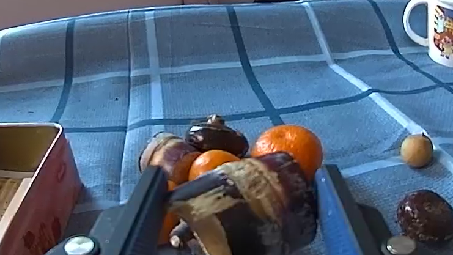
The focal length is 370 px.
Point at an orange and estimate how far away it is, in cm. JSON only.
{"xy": [293, 140], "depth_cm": 24.0}
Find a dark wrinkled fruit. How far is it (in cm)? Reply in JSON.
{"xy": [426, 217], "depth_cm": 17.8}
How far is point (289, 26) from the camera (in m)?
0.471
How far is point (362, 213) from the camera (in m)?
0.091
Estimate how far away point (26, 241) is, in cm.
15.7
